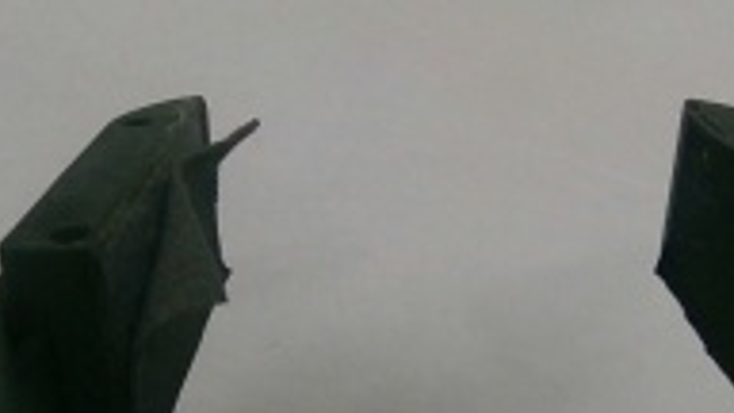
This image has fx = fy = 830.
Answer this for the image: the point at (433, 47) closer to the camera than the point at (544, 391)?

No

Could you estimate how far the point at (414, 108) is from the camera? Answer in a sentence.

The distance between the lens and the point at (414, 108) is 19.2 cm.

distance from camera to the point at (21, 326)? Answer in a sentence.

The depth of the point at (21, 326) is 7.7 cm.

Determine whether the point at (227, 384) is positioned farther from the camera than the point at (586, 120).

No

